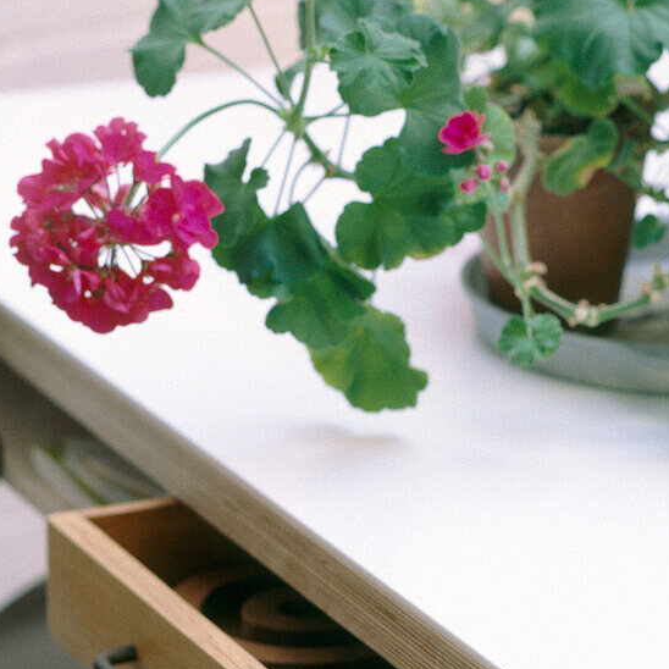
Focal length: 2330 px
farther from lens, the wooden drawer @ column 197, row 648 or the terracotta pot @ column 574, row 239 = terracotta pot
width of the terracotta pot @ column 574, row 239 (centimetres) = 13.3
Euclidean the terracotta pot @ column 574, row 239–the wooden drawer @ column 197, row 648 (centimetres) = 48.6
